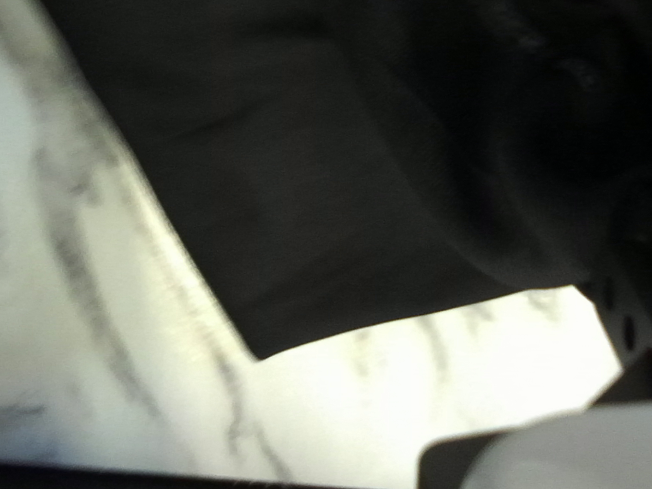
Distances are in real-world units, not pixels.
Tell me how far it is between the spot at (111, 321) and the spot at (181, 434). No need to be exact. 7 centimeters
If I'm looking through this camera, how far away is the spot at (299, 80)? No need to be exact. 29 centimeters
Which has more distance from the camera: the spot at (128, 451) or the spot at (590, 377)? the spot at (128, 451)
What margin of depth does the spot at (181, 434) have over the spot at (215, 10)? No need to be exact. 12 centimeters
What's the camera's distance to the spot at (382, 438)? No need to be exact. 38 centimeters
distance camera the spot at (111, 321)
No need to be exact. 37 centimeters
How much is the distance from the spot at (590, 377) to the spot at (215, 10)? No need to be exact. 23 centimeters
